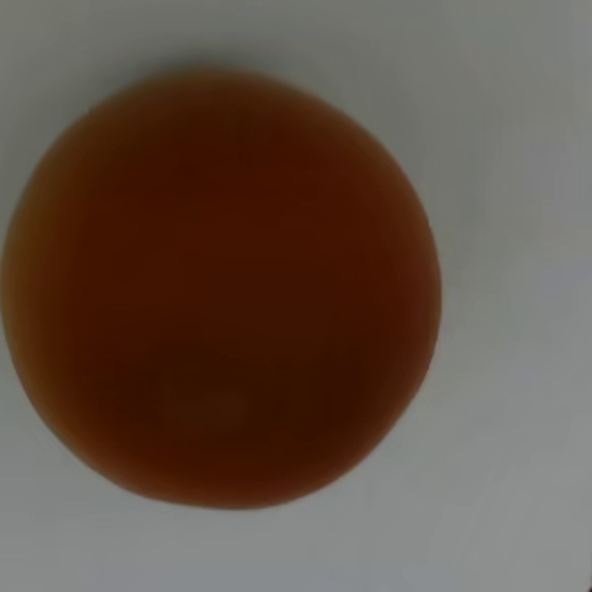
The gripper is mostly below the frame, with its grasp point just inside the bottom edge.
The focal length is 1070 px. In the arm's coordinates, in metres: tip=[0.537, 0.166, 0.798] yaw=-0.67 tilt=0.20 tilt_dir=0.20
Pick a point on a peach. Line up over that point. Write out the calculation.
Peach: at (220, 288)
Where the gripper would land: (208, 483)
Error right in the picture ≈ 0.001 m
Error up in the picture ≈ 0.029 m
Picture right, in the arm's axes = (cos(yaw), sin(yaw)) = (cos(-0.67), sin(-0.67)) = (0.784, -0.621)
Picture up, in the arm's axes = (-sin(yaw), cos(yaw)) = (0.621, 0.784)
Move = error right * picture right + error up * picture up = 0.001 * (0.784, -0.621) + 0.029 * (0.621, 0.784) = (0.019, 0.022) m
Target = tip + move = (0.537, 0.166) + (0.019, 0.022) = (0.556, 0.188) m
Distance to move = sqrt(0.019^2 + 0.022^2) = 0.029 m
Lined up before moving (within 0.02 m)? 0.029 >= 0.02, so no
